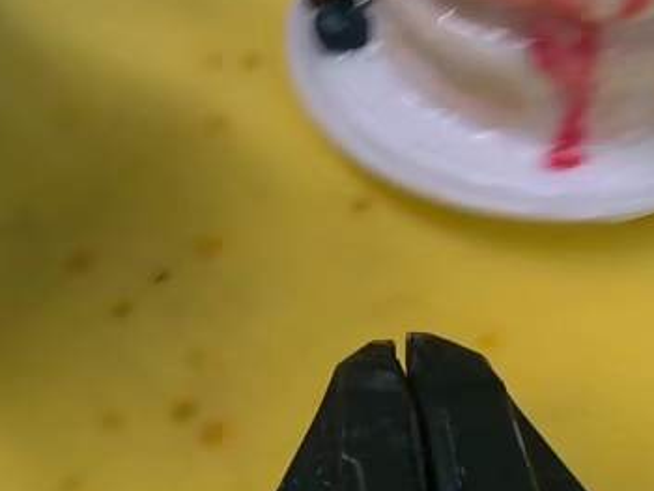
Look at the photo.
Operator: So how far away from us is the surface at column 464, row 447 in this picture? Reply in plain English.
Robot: Depth: 2.7 inches.
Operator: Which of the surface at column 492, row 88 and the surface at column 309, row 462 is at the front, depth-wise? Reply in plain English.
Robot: The surface at column 309, row 462, it seems.
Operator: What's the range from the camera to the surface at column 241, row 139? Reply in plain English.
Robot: Its depth is about 6.9 inches.
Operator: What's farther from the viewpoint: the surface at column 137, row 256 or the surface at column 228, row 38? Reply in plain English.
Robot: The surface at column 228, row 38 is deeper.
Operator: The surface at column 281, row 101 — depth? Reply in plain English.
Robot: Roughly 7.1 inches from the viewpoint.
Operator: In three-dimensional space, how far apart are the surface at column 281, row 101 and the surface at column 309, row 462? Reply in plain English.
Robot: Roughly 4.9 inches in a straight line.
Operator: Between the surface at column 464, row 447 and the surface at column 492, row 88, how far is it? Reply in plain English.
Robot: It's about 3.5 inches.
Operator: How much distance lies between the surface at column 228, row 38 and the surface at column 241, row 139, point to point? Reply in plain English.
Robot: 1.5 inches
